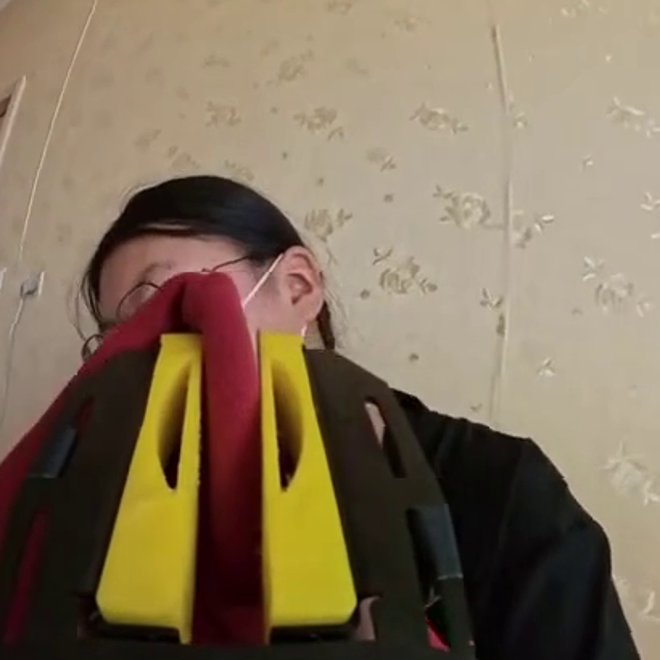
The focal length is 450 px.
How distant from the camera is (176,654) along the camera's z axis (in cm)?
4.6

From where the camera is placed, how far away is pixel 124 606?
55mm

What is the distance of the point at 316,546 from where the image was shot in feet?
0.228

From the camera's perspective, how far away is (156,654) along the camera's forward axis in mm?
46

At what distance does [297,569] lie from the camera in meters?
0.066
